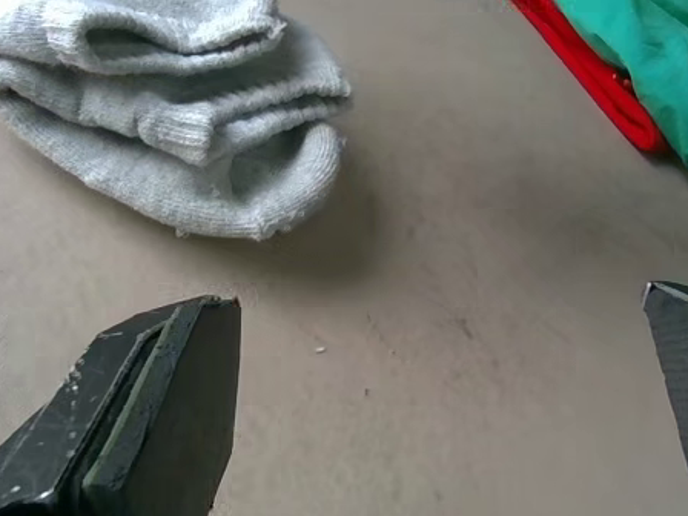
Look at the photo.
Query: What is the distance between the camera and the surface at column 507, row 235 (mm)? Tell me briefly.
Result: Depth: 263 millimeters.
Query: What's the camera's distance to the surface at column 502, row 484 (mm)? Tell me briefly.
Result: Its depth is about 183 millimeters.
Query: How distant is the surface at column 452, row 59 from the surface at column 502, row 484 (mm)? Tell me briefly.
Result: The distance is about 235 millimeters.
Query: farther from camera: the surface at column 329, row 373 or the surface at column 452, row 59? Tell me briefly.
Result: Looks like the surface at column 452, row 59.
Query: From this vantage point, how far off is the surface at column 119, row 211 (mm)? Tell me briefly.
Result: Depth: 194 millimeters.
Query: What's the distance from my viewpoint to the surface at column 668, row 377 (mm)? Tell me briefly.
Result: Somewhere near 91 millimeters.
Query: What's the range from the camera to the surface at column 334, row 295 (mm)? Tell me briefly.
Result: Maybe 205 millimeters.
